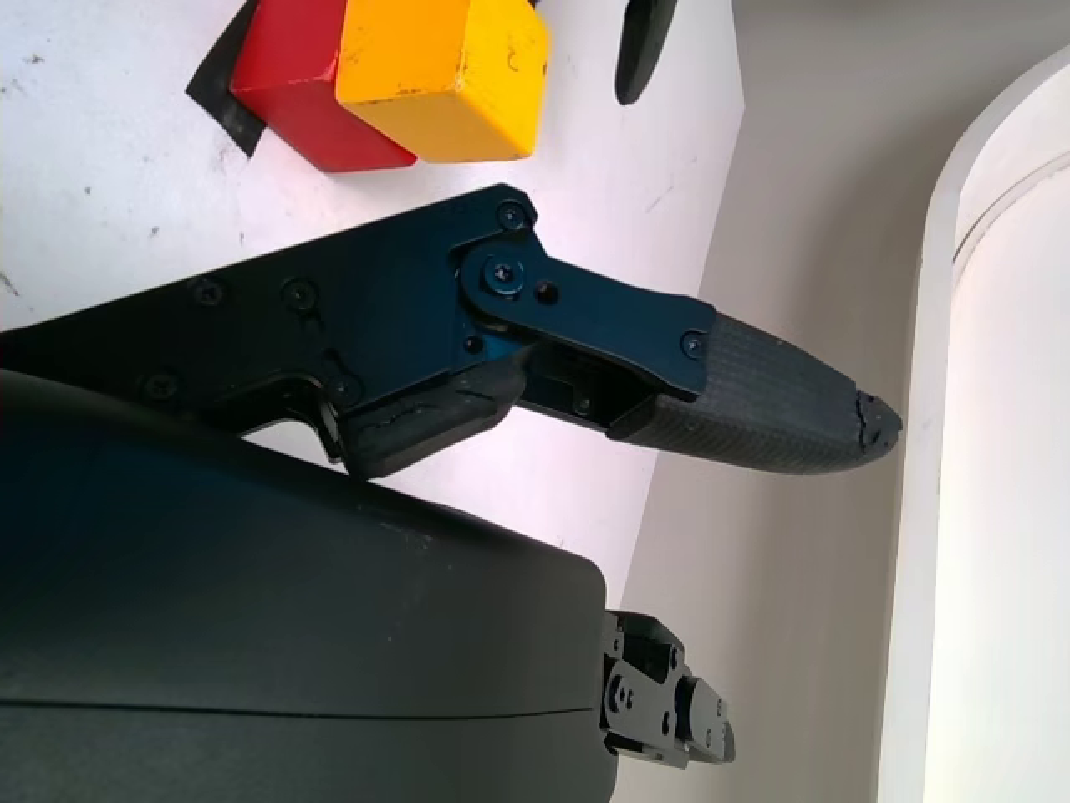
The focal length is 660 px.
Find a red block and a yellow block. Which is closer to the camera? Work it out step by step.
Red block: pixel (288, 62), depth: about 21.3 cm
Yellow block: pixel (440, 74), depth: about 19.1 cm
Compare the depths: 19.1 < 21.3
Closer: yellow block
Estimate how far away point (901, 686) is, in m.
0.617
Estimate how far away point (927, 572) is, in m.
0.650
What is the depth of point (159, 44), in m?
0.202
